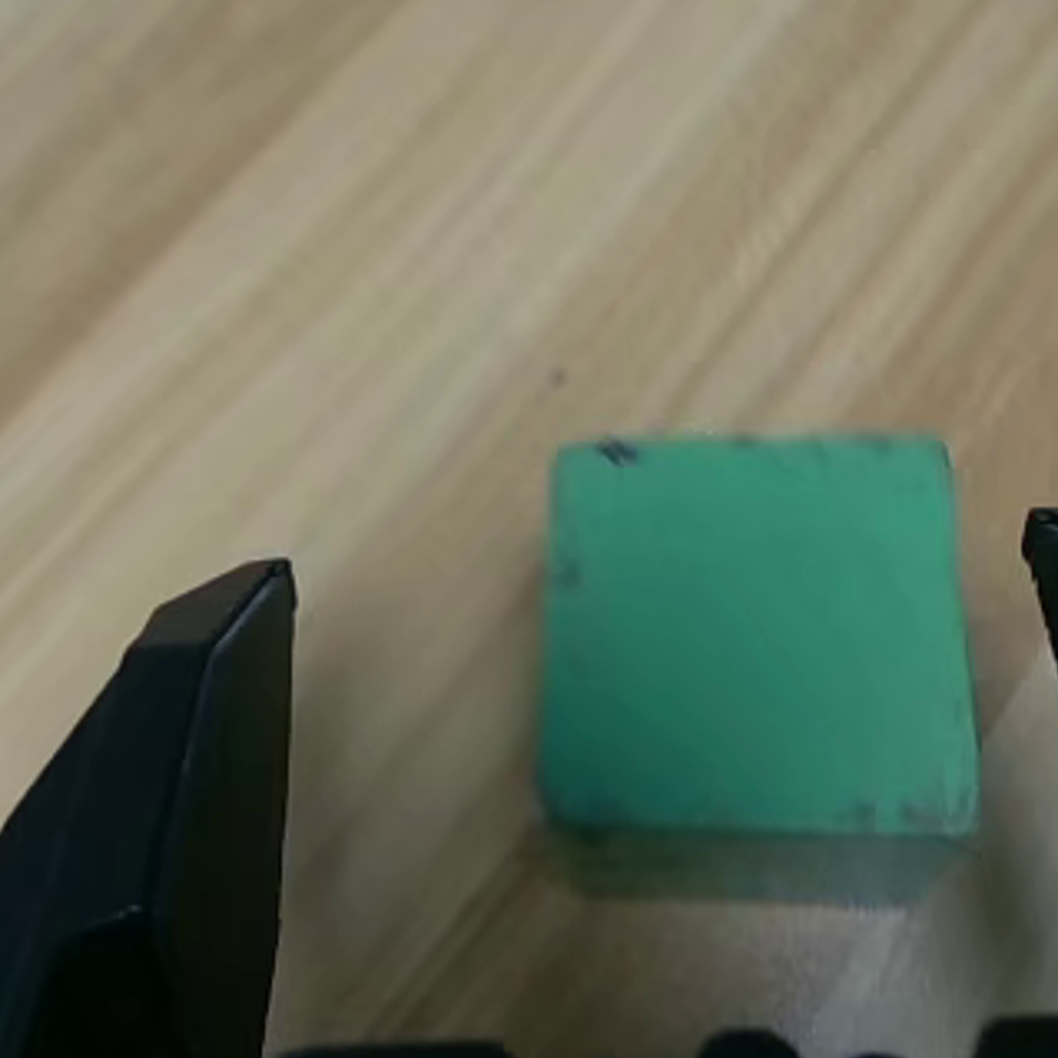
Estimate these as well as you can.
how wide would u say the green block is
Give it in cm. 4.0
